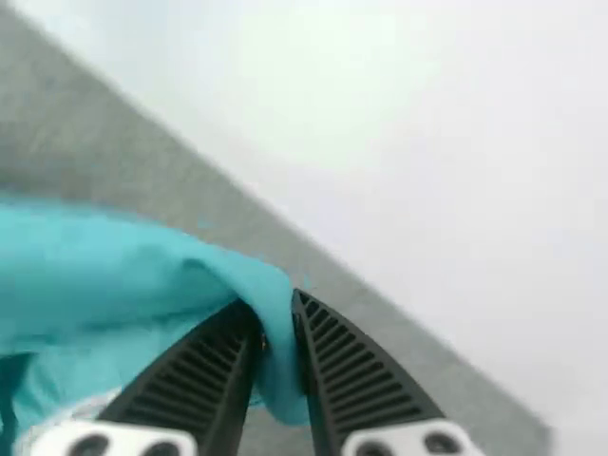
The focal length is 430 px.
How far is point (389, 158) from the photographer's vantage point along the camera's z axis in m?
0.406

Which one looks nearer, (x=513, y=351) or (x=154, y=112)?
(x=154, y=112)

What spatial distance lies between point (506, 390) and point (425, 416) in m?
0.555

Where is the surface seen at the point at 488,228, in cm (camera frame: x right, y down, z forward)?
(17.0, 0.0, 41.7)

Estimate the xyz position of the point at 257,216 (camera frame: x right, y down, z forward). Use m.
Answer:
(-0.060, -0.013, 0.462)

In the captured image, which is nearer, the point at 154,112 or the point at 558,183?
the point at 558,183

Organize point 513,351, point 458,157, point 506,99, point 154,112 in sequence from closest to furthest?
1. point 506,99
2. point 458,157
3. point 154,112
4. point 513,351

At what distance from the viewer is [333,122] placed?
400 millimetres

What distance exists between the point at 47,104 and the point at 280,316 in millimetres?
374

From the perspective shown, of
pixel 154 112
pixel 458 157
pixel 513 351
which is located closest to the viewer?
pixel 458 157

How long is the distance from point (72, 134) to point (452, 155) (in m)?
0.342

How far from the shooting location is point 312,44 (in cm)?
36.1

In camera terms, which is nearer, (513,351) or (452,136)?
(452,136)

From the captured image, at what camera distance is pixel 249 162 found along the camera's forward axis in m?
0.450

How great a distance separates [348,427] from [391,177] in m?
0.354

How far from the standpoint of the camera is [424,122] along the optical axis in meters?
0.375

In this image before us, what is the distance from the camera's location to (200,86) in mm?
412

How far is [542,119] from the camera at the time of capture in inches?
13.39

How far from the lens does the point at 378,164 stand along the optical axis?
0.414m

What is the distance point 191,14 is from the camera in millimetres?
374

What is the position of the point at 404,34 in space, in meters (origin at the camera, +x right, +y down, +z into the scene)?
(0.071, -0.151, 0.335)

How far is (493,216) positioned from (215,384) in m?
0.372

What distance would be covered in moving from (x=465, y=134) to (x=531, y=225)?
0.110 metres
